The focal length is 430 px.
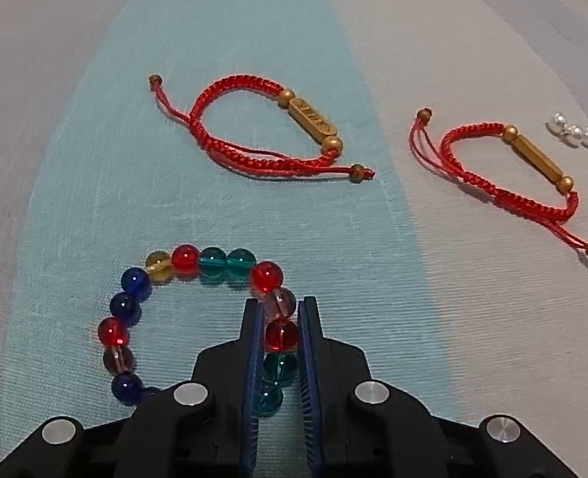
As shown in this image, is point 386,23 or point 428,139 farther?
point 386,23

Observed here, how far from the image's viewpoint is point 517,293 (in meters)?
0.144

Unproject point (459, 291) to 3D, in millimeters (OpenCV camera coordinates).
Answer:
(59, 19, 143)

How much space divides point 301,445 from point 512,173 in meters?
0.145

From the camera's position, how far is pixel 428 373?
12.8cm

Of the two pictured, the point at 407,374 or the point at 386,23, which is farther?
the point at 386,23

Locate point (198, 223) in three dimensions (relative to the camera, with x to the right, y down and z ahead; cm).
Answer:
(-3.4, -0.5, 15.0)

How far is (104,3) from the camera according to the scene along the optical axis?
0.844ft

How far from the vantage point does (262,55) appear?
8.43 inches

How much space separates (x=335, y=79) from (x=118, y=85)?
0.111 meters

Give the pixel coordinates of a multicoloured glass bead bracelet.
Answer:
(170, 271)

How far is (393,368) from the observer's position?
0.128 m

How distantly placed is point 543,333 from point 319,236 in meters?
0.093

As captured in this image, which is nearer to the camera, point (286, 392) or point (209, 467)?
point (209, 467)

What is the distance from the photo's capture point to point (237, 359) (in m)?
0.091

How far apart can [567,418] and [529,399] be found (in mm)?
19

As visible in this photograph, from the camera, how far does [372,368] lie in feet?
0.419

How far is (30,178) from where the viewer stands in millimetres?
155
